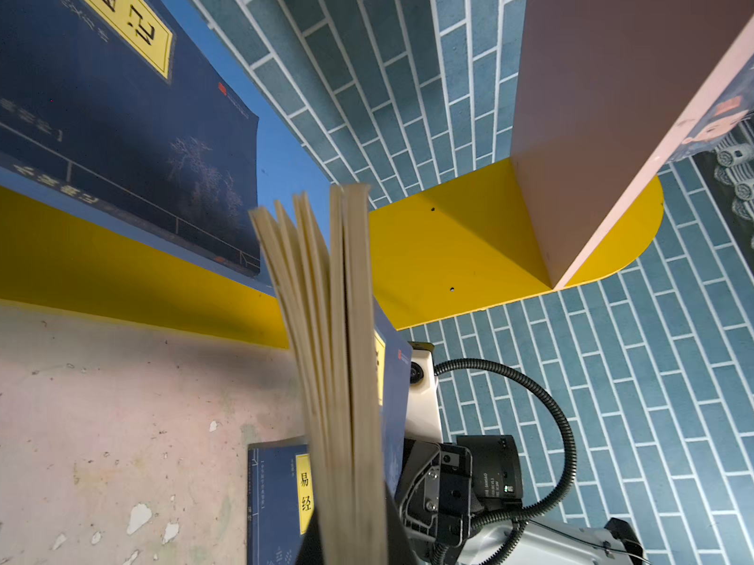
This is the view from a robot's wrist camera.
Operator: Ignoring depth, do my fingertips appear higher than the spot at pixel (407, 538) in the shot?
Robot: yes
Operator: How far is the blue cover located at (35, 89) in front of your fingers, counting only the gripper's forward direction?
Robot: 8.5cm
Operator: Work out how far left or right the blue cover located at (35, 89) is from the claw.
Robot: left 12.0cm
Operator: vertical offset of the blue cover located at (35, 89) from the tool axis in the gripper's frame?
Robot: up 10.4cm
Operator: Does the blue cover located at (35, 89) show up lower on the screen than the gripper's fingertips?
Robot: no
